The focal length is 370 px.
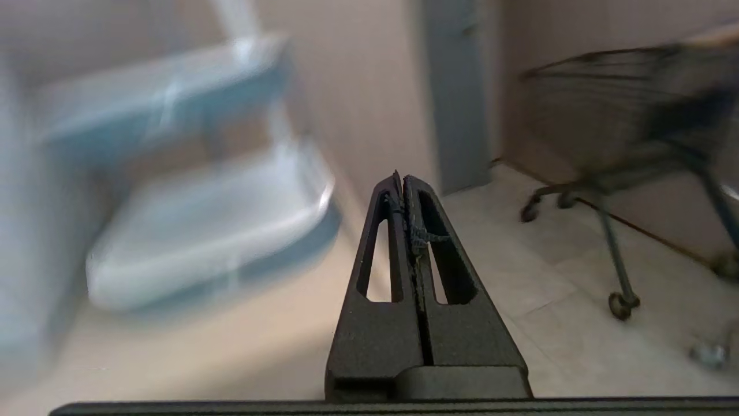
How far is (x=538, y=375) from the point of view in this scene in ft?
4.073

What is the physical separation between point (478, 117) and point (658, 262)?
111.9 centimetres

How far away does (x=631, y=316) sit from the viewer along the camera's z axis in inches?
54.35

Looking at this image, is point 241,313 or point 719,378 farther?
point 719,378

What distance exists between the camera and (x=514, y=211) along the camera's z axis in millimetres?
2022

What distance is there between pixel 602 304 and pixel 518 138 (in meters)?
1.155

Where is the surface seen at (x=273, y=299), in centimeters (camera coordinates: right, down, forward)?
(-11.6, 10.8, 45.1)

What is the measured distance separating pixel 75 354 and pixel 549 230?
1.861 metres

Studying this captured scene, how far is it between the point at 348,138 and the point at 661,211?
145.9 centimetres

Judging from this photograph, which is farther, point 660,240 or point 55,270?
point 660,240

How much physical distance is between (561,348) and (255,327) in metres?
1.251

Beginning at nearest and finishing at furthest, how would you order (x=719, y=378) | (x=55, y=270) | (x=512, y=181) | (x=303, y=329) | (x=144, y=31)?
(x=303, y=329)
(x=55, y=270)
(x=144, y=31)
(x=719, y=378)
(x=512, y=181)

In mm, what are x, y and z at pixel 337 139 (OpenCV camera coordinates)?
(-93, -189, 1045)

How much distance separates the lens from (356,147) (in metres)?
1.072

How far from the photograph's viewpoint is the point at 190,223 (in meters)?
0.648

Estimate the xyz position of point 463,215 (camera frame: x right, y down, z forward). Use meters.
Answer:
(0.502, 0.042, 2.067)

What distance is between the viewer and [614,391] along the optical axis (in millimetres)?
1150

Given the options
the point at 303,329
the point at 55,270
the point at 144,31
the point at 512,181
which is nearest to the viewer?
the point at 303,329

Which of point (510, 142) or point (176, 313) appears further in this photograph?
point (510, 142)

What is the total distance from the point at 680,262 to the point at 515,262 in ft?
2.123

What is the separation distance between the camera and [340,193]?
55.8 centimetres

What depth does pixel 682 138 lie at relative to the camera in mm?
1221

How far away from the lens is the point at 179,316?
0.457 metres
